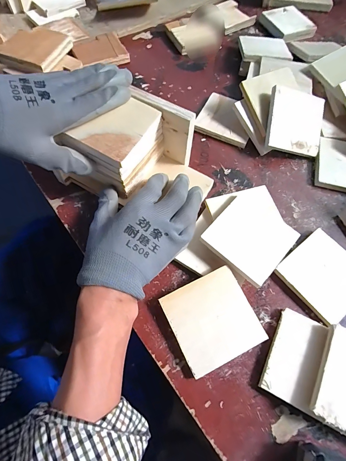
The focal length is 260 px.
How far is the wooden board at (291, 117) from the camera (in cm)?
39.4
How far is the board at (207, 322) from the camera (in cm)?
28.6
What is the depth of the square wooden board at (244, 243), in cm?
31.8
